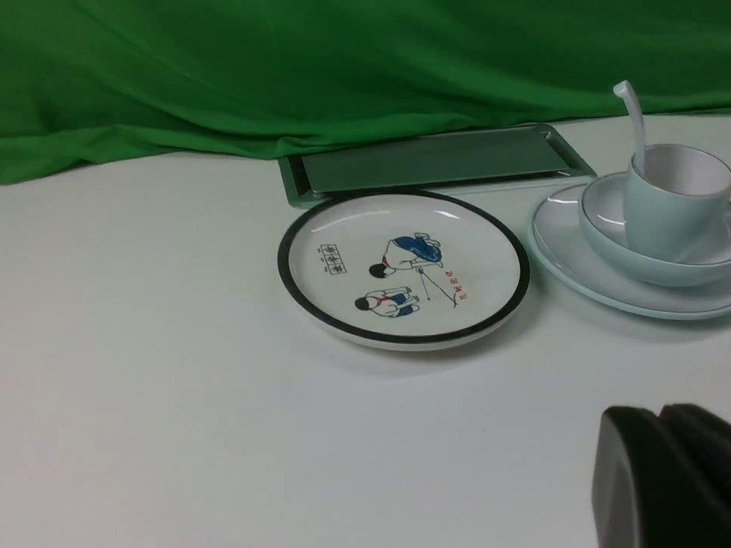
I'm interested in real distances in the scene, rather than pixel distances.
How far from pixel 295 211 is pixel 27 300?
8.57 inches

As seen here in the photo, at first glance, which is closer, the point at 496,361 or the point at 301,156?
the point at 496,361

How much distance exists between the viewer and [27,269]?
0.529 m

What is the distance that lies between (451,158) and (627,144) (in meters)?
0.199

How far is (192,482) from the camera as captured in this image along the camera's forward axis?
386mm

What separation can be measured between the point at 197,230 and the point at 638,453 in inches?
20.19

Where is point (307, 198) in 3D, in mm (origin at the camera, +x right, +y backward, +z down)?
(-52, -613, -67)

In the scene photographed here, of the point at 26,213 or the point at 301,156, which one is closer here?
the point at 26,213

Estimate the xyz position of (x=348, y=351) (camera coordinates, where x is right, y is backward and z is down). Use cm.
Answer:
(-1.2, -46.9, 5.3)

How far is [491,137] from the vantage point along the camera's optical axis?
2.349ft

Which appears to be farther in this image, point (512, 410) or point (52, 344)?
point (52, 344)

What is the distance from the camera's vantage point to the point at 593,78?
736 mm

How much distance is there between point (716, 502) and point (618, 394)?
37.9 centimetres

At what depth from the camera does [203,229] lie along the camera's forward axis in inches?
22.70

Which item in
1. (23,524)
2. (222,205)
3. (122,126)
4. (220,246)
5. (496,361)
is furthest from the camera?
(122,126)

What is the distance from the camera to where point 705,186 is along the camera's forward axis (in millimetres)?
507

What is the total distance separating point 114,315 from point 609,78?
56.0cm

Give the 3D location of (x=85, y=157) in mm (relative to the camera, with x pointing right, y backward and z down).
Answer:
(-254, -640, -106)

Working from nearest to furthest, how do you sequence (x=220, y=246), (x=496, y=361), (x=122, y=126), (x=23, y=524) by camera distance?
(x=23, y=524) < (x=496, y=361) < (x=220, y=246) < (x=122, y=126)

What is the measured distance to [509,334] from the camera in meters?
0.487

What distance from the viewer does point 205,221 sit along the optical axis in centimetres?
58.4

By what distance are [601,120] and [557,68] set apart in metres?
0.088

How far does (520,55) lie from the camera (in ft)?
2.305
